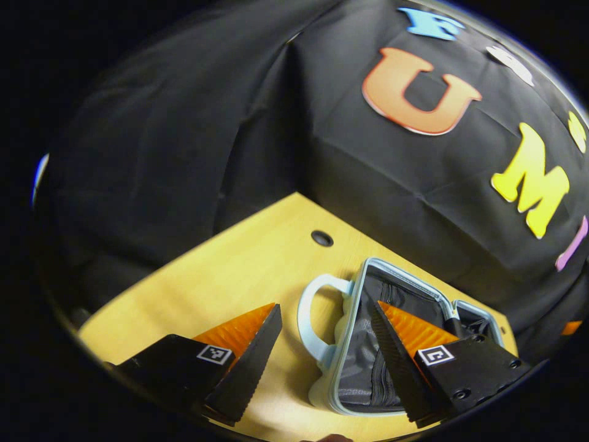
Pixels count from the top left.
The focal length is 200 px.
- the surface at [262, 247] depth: 30 centimetres
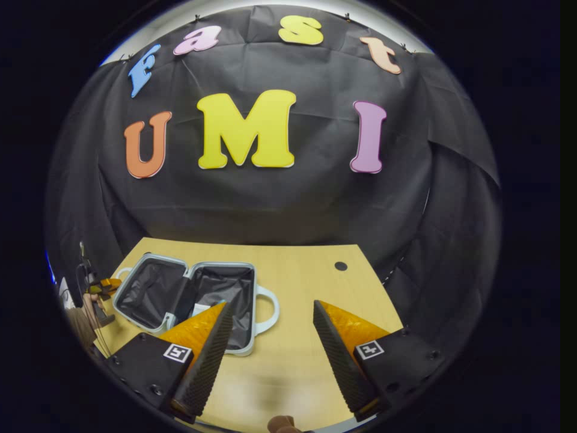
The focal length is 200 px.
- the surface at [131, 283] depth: 48 centimetres
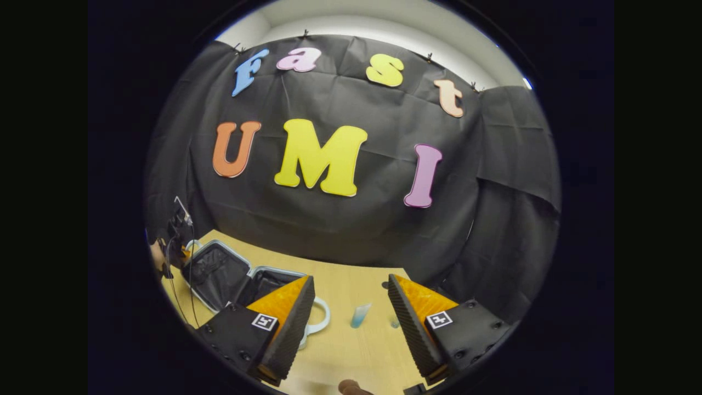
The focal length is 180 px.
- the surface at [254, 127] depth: 67 centimetres
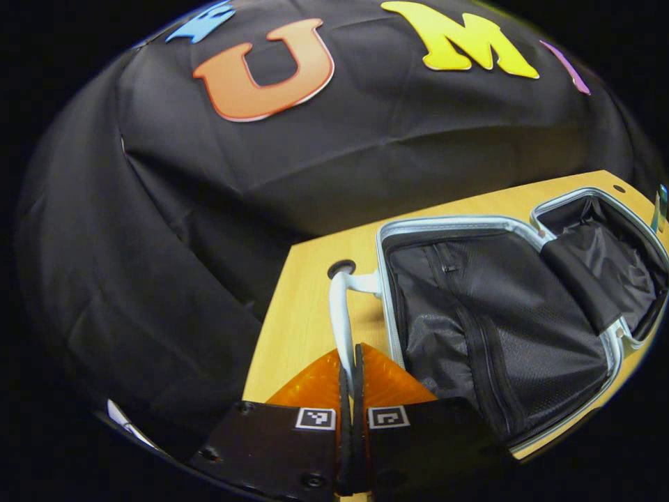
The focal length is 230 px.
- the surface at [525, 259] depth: 18 centimetres
